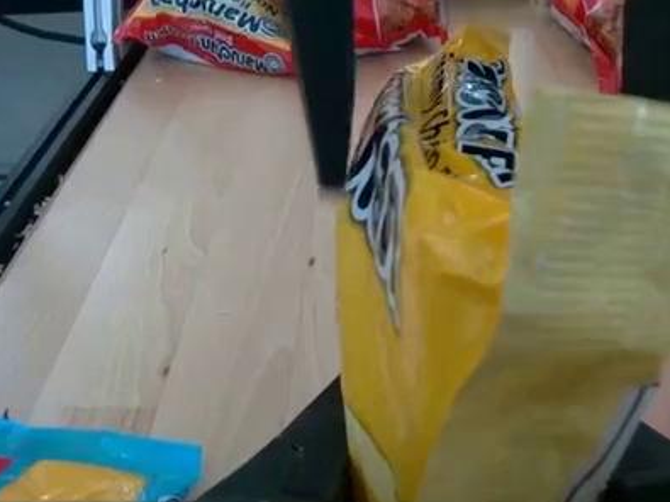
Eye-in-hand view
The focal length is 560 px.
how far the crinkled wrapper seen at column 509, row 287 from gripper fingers The fingertips are 6.1 centimeters from the crinkled wrapper seen at column 509, row 287.
